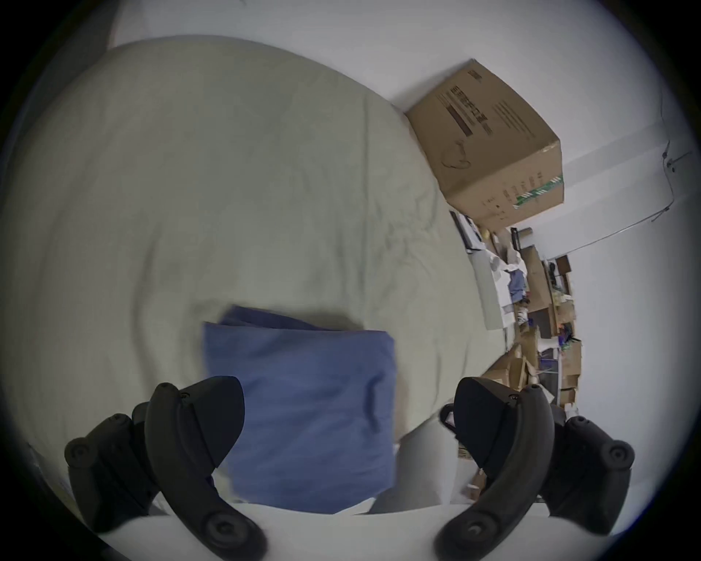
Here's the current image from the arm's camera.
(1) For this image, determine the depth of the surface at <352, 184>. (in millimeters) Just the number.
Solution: 368
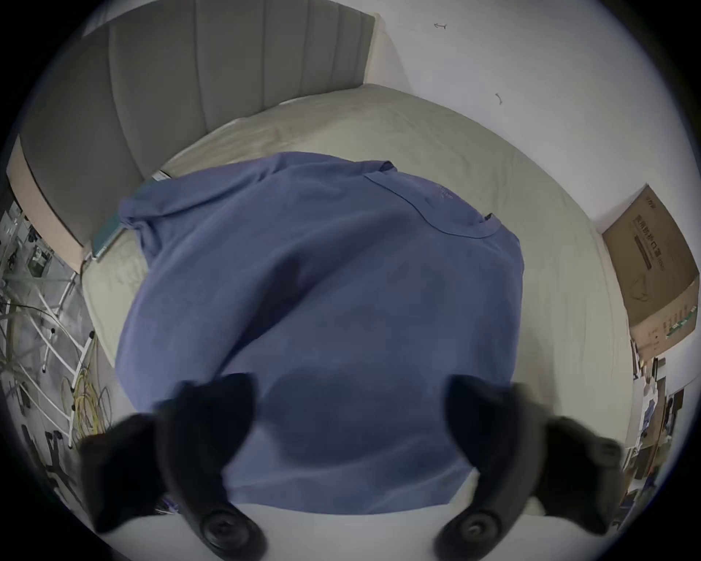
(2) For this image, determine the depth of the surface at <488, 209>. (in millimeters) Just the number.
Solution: 216
